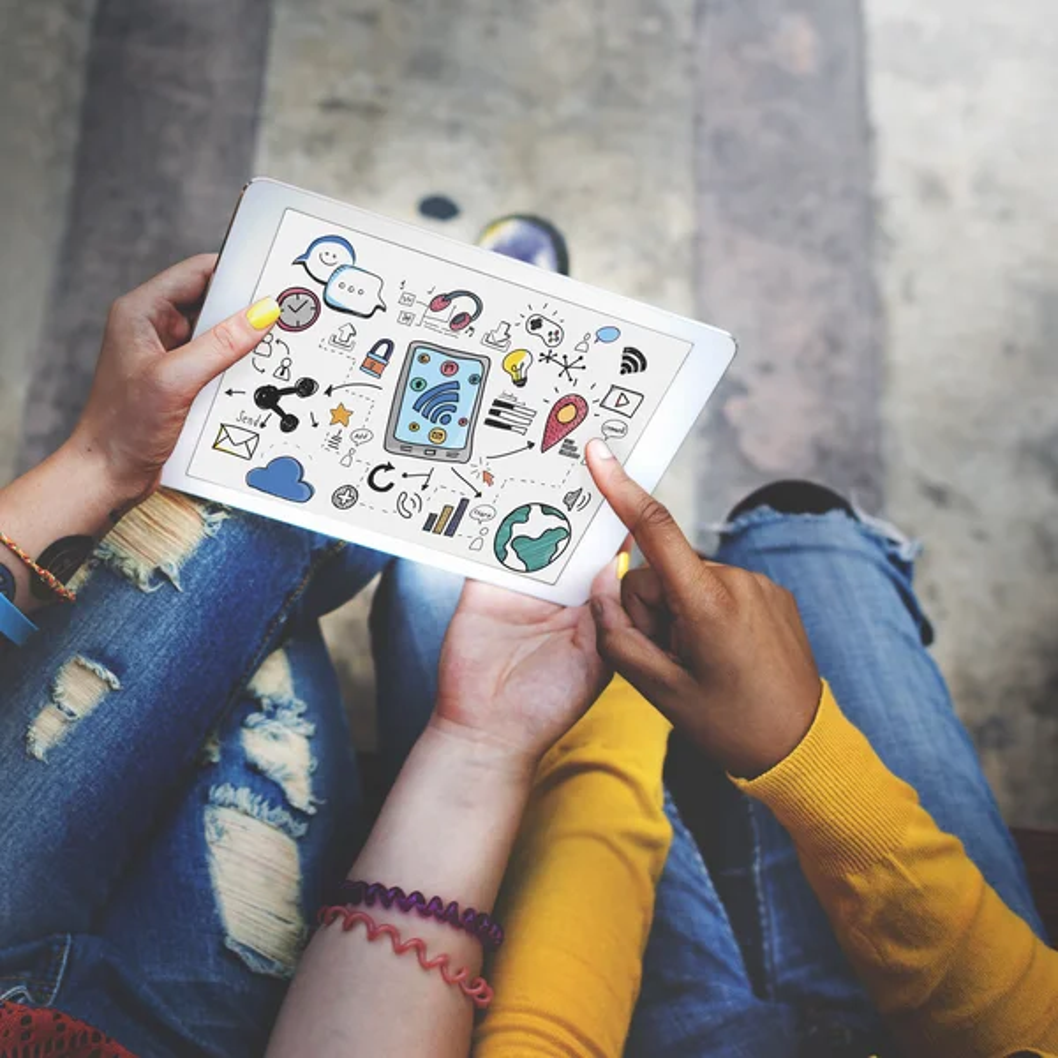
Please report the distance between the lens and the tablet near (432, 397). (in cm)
68.8 centimetres
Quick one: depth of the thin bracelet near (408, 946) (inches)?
24.1 inches
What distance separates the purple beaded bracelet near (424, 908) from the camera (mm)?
621 millimetres
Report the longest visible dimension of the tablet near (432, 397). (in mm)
240 millimetres
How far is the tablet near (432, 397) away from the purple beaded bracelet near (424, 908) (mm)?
241 millimetres
